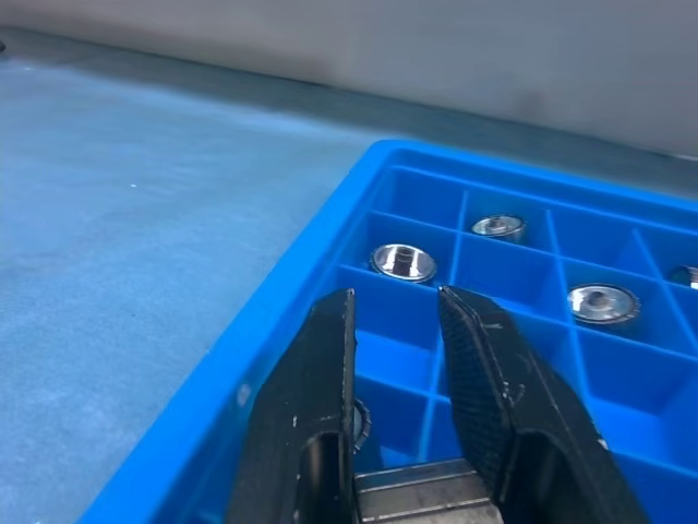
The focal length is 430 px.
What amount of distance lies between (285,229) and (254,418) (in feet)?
0.74

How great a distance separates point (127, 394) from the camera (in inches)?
6.78

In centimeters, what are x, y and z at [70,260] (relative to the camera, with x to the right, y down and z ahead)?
(-15.8, -0.4, 23.7)

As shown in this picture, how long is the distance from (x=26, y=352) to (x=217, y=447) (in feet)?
0.43

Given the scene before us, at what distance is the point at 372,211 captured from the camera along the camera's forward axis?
0.752ft

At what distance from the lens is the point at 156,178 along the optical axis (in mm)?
324

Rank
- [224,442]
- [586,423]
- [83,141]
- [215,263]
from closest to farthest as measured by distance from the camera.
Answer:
[586,423]
[224,442]
[215,263]
[83,141]

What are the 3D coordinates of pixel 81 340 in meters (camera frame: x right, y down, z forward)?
(-0.123, 0.033, 0.192)

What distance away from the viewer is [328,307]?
0.08 m

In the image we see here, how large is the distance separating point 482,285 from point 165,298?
0.17 metres

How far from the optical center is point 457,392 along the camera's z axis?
82 millimetres

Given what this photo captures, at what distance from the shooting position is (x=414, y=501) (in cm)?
6.4

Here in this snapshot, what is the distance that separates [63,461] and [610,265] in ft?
0.91

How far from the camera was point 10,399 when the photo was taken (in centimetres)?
16.5

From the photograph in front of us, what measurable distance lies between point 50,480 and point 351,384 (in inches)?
5.47

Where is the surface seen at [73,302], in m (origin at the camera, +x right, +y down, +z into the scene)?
(-0.138, 0.018, 0.210)

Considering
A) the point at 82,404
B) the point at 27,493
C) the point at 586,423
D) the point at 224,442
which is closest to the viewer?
the point at 586,423

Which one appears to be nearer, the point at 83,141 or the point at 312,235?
the point at 312,235

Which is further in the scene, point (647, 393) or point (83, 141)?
point (83, 141)

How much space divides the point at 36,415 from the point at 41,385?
14 mm

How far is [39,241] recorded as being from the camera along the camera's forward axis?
248 millimetres

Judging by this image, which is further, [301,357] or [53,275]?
[53,275]

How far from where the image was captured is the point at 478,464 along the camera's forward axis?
0.07 m
